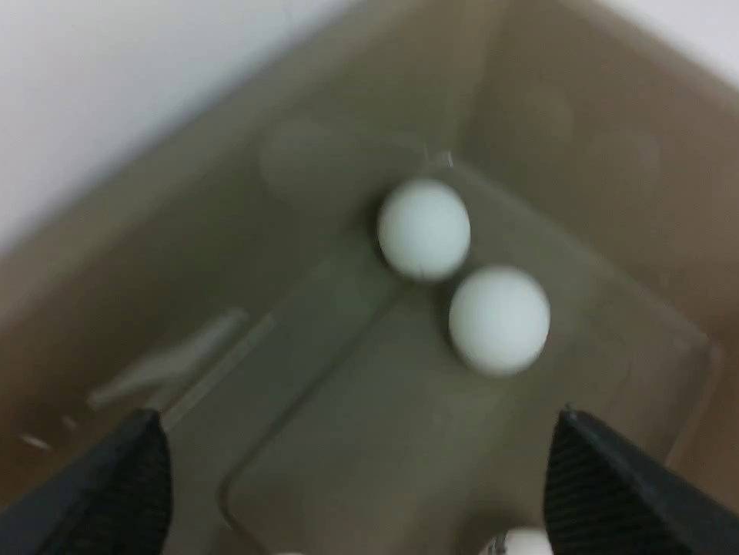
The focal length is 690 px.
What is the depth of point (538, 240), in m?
0.35
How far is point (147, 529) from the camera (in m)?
0.11
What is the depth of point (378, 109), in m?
0.28
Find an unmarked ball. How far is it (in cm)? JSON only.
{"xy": [423, 224], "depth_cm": 29.2}
